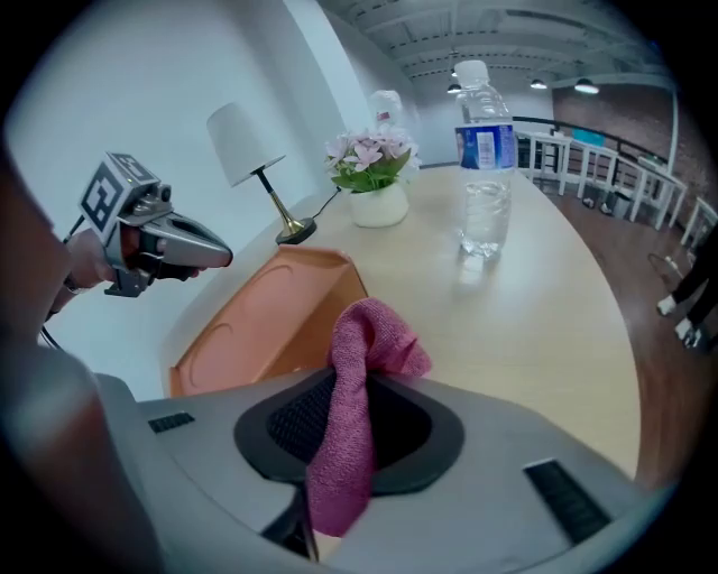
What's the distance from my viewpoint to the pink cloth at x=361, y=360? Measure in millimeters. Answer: Approximately 98mm.
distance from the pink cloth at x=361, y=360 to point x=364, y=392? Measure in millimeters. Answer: Approximately 20mm.
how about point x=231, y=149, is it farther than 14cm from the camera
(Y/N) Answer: Y.
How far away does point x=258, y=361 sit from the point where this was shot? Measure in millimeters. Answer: Approximately 120mm.
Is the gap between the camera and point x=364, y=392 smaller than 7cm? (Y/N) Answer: N.
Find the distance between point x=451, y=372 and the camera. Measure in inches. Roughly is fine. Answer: Approximately 5in.
